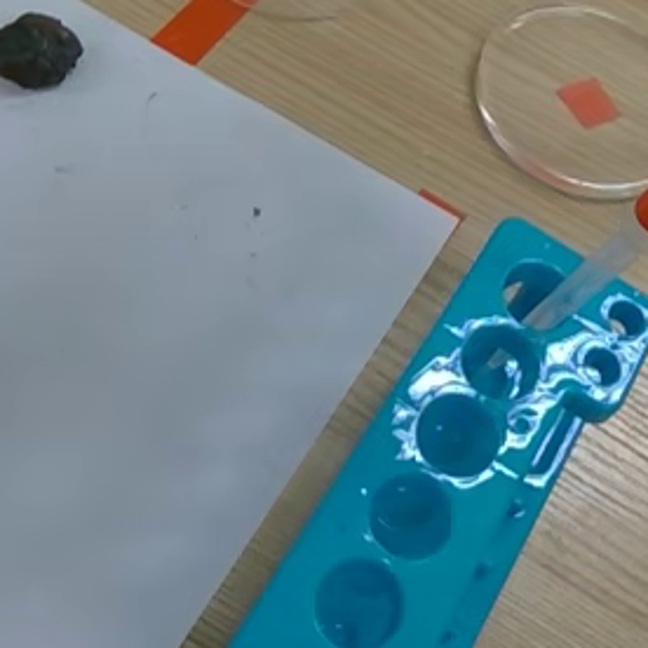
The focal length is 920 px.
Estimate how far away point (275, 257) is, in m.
0.313
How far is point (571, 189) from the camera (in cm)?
34.9
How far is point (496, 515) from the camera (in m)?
0.269
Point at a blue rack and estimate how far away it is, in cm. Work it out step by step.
Position in the image: (437, 513)
Edge pixels: (324, 498), (493, 599)
Span in pixels = sqrt((493 - 324)**2 + (599 - 498)**2) = 197 px
Real span ~ 5.6 cm
Distance from the camera = focal length * real span / span in pixels = 920 * 5.6 / 197 = 26.2 cm
